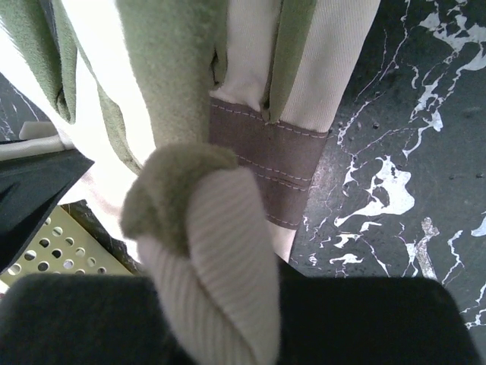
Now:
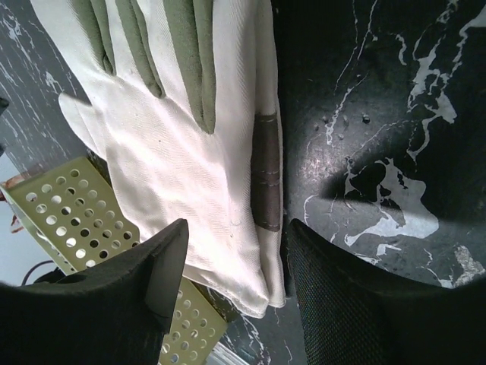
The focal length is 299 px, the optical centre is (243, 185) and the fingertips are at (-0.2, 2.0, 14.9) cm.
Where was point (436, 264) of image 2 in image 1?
[406, 232]
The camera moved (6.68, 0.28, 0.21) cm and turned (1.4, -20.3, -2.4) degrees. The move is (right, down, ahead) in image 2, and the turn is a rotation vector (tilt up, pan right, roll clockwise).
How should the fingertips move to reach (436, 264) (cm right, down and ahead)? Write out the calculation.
Match in image 1: (406, 232)
Lens distortion: small
Corrected for the turn = (406, 232) rotated by (-1.4, 20.3, 2.4) degrees = (584, 269)
Shift in x = 584 - 436 = 148 px
Pixels from centre = 584 - 243 = 341 px
Depth = (focal length · move right - pixels from centre · move ahead) / shift = (299 · 6.68 - 341 · 0.21) / 148 = (1997.32 - 71.61) / 148 = 1925.71 / 148 = 13.0 cm
Right of the camera = (x - centre x) · depth / focal length = (436 - 243) · 13.0 / 299 = 8.4 cm
Down from the camera = (y - centre y) · depth / focal length = (264 - 185) · 13.0 / 299 = 3.4 cm
From the fingertips = (right, down, depth) - fingertips = (8.4, 3.4, 13.0) - (-0.2, 2.0, 14.9) = (8.6, 1.4, -1.9) cm
Would the fingertips close on that exact spot? no
